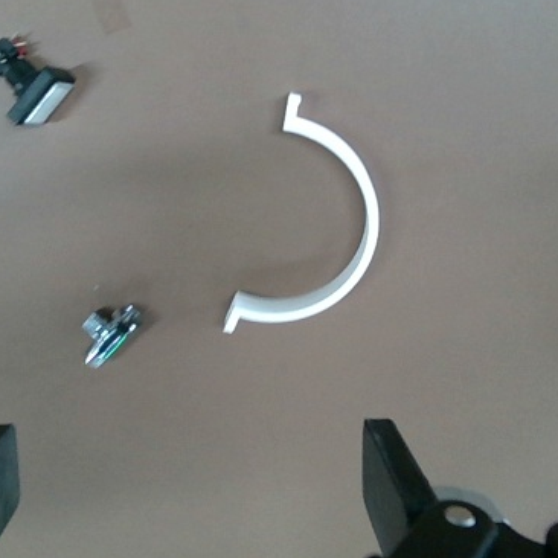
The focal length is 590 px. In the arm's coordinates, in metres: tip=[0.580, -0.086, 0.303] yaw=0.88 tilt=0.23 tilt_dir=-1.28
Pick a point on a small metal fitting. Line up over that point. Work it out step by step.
Small metal fitting: at (109, 336)
Spot straight below the gripper: (268, 182)
Gap right in the image ≈ -0.132 m
Gap up in the image ≈ -0.130 m
Image right, in the arm's axes = (cos(yaw), sin(yaw)) = (cos(0.88), sin(0.88)) = (0.637, 0.771)
Image up, in the arm's axes = (-sin(yaw), cos(yaw)) = (-0.771, 0.637)
Move = gap right · image right + gap up · image up = -0.132 · (0.637, 0.771) + (-0.130) · (-0.771, 0.637) = (0.016, -0.185) m
New position = tip + move = (0.580, -0.086) + (0.016, -0.185) = (0.596, -0.271) m
Distance to move = √(0.016² + (-0.185)²) = 0.186 m
Lined up before the move (within 0.02 m)? 0.186 ≥ 0.02, so no
